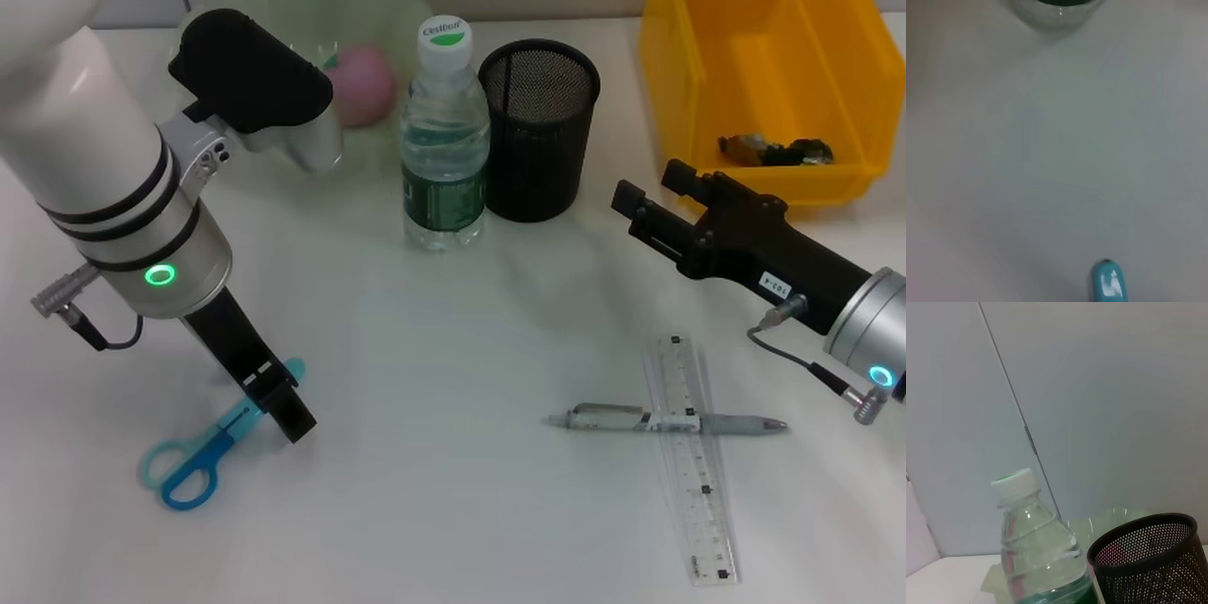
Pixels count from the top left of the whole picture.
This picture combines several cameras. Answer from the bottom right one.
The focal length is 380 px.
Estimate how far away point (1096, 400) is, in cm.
49.2
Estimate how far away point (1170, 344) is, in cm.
41.7
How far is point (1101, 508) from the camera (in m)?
0.547
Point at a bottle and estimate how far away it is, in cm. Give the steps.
Position in the image: (1037, 554)
Edges: (1001, 553), (1071, 533)
Span in pixels = sqrt((1071 - 1001)^2 + (553 - 533)^2) = 73 px
Actual span: about 5.2 cm
Distance from the camera = focal length * actual span / span in pixels = 380 * 5.2 / 73 = 27.1 cm
